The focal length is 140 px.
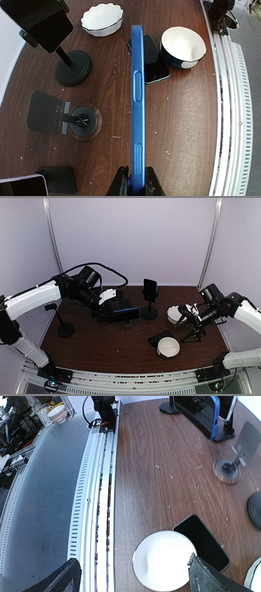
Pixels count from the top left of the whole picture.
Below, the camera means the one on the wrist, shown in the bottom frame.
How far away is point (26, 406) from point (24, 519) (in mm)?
3366

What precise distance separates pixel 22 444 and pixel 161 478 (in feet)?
12.060

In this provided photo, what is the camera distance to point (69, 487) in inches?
16.22

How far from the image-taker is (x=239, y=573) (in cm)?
20.8

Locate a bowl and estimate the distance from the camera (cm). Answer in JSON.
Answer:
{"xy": [163, 559], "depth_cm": 21.6}

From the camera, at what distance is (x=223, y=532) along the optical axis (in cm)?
26.3

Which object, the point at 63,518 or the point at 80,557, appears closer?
the point at 80,557

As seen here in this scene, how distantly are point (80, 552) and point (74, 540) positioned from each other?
39 millimetres

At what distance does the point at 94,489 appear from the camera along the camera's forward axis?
390 millimetres

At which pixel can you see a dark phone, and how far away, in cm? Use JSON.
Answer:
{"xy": [204, 541], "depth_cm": 26.1}

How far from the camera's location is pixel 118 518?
13.18 inches

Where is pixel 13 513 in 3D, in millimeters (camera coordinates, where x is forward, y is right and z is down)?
(425, -495, 83)

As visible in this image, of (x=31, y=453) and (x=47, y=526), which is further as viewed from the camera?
(x=31, y=453)

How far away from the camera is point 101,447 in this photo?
0.475m

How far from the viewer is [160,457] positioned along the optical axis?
15.74 inches

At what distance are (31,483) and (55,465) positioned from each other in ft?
0.442

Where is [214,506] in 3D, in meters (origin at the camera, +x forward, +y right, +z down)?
(0.298, 0.200, 0.032)

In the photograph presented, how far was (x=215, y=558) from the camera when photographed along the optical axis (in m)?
0.235

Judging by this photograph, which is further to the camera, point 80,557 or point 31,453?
point 31,453
